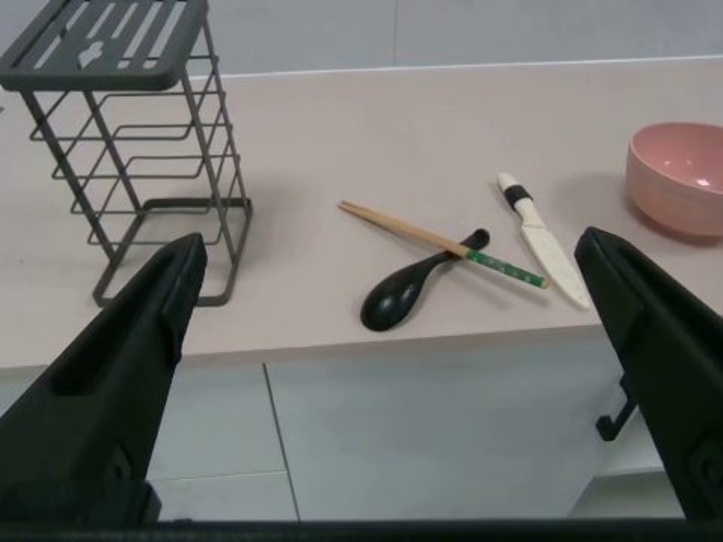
deeper object, pixel (x=616, y=322) vs pixel (x=674, y=258): Pixel (x=674, y=258)
pixel (x=214, y=333) distance from lens: 0.400 metres
camera depth of pixel (x=56, y=80): 0.310 metres
